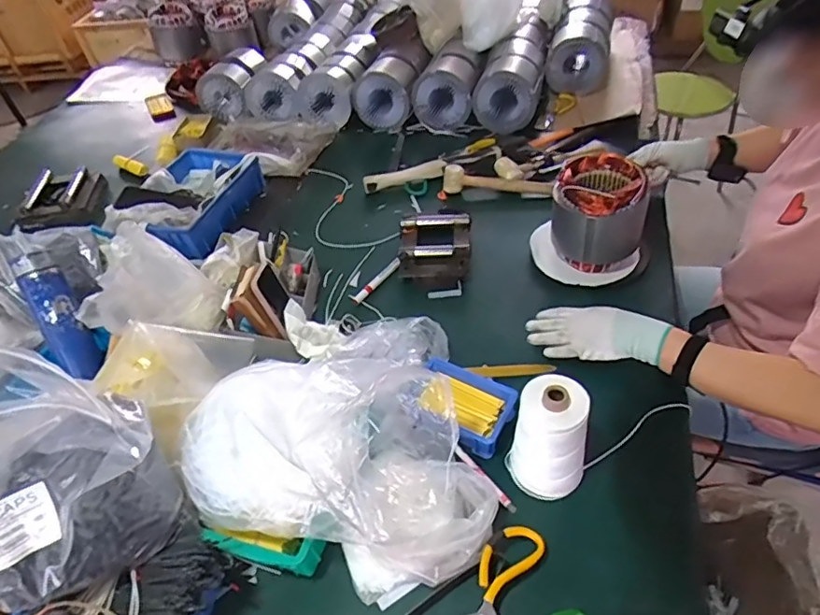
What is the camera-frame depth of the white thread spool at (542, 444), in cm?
69.5
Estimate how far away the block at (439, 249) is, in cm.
106.6
